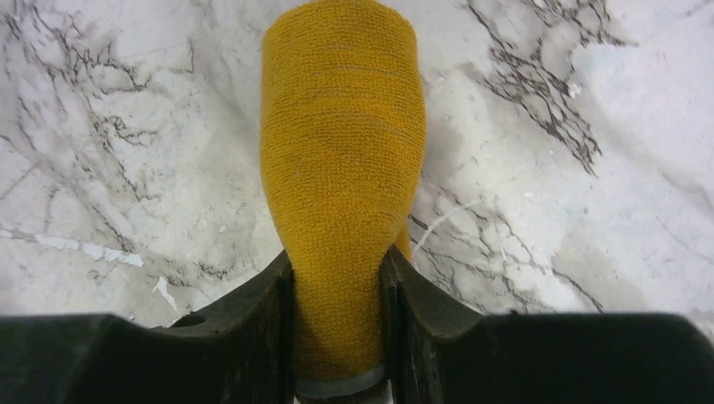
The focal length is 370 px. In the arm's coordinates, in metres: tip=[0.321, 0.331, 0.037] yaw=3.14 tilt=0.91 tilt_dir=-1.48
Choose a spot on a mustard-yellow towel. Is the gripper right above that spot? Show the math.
Mustard-yellow towel: at (341, 143)
Spot straight below the gripper: (343, 249)
Offset right in the picture ≈ 0.005 m
Offset up in the picture ≈ 0.036 m
Picture right, in the arm's axes = (cos(yaw), sin(yaw)) = (cos(3.14), sin(3.14)) = (-1.000, 0.002)
Picture up, in the arm's axes = (-sin(yaw), cos(yaw)) = (-0.002, -1.000)
Move = offset right × picture right + offset up × picture up = 0.005 × (-1.000, 0.002) + 0.036 × (-0.002, -1.000) = (-0.005, -0.036) m
Goal = tip + move = (0.321, 0.331) + (-0.005, -0.036) = (0.316, 0.295) m
Length of the move = √((-0.005)² + (-0.036)²) = 0.036 m
Lined up (within 0.02 m)? 0.036 ≥ 0.02, so no
